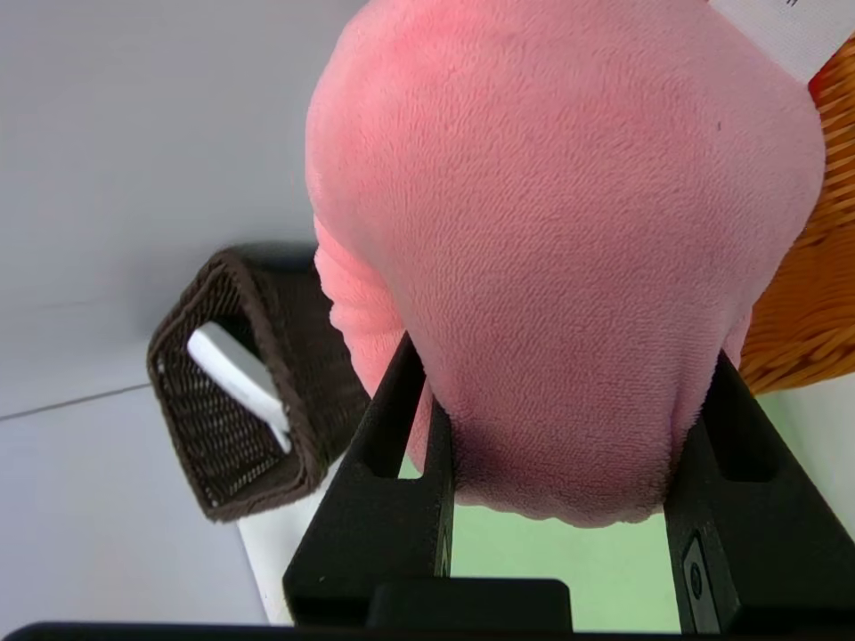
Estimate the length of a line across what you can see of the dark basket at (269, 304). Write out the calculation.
Actual size ≈ 19.8 cm
Opposite edges: (207, 262), (301, 497)
Size in the image = √((301 − 207)² + (497 − 262)²) = 253 px
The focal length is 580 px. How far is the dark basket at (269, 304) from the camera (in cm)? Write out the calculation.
Depth = focal length × actual size / size in the image = 580 × 19.8 / 253 = 45.4 cm
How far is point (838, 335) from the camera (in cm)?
17.3
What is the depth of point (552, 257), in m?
0.077
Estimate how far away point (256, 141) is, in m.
0.314
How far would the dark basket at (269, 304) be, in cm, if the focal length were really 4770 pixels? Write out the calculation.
Depth = focal length × actual size / size in the image = 4770 × 19.8 / 253 = 373.3 cm
